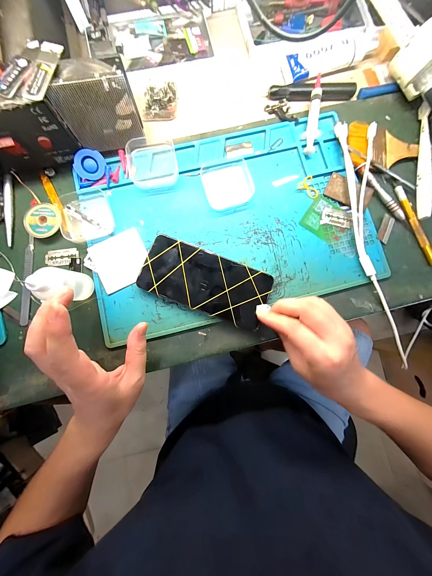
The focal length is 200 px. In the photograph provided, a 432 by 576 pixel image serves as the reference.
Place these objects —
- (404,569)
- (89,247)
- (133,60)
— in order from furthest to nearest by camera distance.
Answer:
(133,60)
(89,247)
(404,569)

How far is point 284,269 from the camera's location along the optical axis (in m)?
0.270

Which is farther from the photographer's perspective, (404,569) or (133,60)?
(133,60)

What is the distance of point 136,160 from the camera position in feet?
0.902

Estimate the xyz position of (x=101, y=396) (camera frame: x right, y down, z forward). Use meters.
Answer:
(-0.103, 0.097, 0.182)

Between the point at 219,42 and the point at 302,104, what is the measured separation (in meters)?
0.160

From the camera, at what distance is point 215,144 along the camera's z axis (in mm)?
284

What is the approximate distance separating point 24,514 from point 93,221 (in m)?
0.349

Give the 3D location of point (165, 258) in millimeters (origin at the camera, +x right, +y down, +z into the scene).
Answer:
(-63, -37, 256)

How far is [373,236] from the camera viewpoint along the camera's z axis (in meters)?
0.276

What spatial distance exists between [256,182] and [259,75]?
174mm

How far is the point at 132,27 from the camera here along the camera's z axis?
0.994ft

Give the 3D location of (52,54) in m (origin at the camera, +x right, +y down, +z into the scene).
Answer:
(-0.158, -0.227, 0.198)

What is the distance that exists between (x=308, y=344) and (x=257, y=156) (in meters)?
0.254

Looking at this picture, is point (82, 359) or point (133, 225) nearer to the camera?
point (82, 359)

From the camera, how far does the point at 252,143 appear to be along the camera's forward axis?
0.941ft

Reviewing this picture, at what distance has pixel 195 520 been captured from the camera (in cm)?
18.8

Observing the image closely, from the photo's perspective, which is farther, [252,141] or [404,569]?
[252,141]

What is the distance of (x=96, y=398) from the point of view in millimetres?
180

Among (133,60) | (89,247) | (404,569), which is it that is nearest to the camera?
(404,569)

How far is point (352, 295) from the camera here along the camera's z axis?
0.269 m

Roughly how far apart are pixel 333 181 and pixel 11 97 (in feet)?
1.215
